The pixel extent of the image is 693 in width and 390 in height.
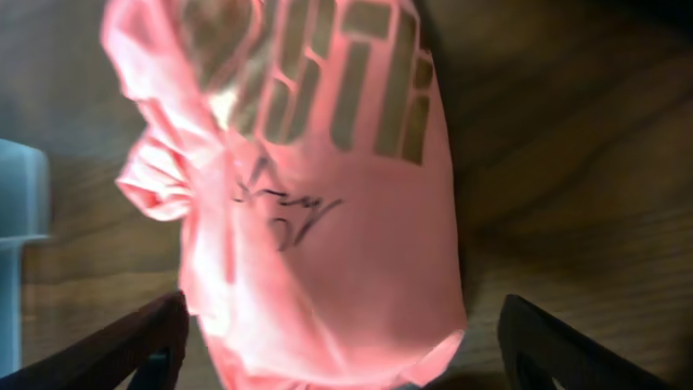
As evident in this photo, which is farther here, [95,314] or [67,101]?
[67,101]

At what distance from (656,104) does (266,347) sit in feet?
0.544

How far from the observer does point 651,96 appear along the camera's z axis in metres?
0.127

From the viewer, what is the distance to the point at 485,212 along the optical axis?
0.143 m

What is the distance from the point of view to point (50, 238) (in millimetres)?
238

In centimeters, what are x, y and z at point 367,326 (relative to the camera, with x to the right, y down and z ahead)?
(0.8, 4.2, 11.0)

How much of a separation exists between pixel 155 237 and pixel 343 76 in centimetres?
14.9

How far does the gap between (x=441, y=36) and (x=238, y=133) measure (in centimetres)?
9.9

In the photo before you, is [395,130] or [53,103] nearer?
[395,130]

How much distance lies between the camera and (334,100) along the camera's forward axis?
0.132 metres

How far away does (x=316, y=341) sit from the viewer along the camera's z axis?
116mm

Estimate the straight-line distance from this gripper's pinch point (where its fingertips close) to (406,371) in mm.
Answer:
33

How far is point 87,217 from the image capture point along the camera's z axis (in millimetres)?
228

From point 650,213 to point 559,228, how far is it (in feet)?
0.096

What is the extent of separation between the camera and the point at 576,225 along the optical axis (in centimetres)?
13.1

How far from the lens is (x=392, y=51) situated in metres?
0.134

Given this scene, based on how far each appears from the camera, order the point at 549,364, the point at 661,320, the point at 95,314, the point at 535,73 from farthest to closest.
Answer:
the point at 95,314 → the point at 535,73 → the point at 661,320 → the point at 549,364

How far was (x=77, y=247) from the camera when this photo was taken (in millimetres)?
228

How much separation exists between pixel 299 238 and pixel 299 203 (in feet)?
0.042

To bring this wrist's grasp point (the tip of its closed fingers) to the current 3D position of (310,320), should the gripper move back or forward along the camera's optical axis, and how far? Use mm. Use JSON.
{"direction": "forward", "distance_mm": 23}

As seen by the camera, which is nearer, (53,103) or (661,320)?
(661,320)

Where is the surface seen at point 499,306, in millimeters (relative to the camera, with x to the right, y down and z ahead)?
(62, 44, 138)

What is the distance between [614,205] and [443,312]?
7.8 cm

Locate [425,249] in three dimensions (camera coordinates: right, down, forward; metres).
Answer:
(0.027, 0.018, 0.116)

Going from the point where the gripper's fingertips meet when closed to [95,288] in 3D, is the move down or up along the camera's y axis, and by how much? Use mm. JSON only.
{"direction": "down", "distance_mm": 25}

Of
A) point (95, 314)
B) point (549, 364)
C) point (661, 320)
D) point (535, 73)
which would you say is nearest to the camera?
point (549, 364)

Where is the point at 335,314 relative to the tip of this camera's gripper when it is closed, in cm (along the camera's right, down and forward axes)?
(-0.2, 0.5, 1.9)
